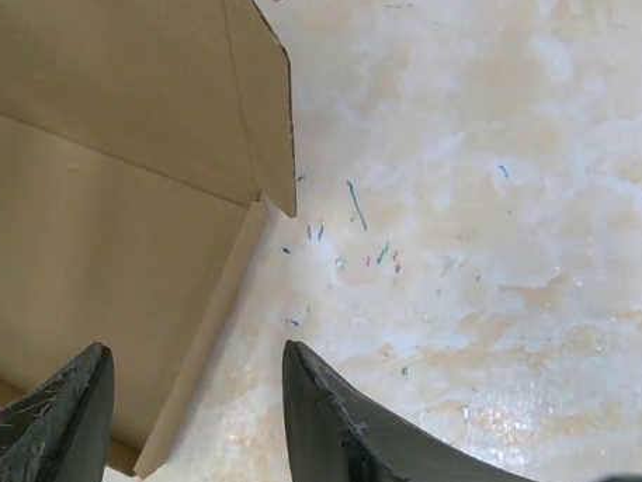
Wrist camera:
The image puts the point at (194, 416) at a depth of 0.28 metres.
The actual distance between the point at (405, 233) and the point at (465, 152) is close to 0.05 metres.
In this image, the depth of the point at (509, 395) is roughly 0.27 metres.
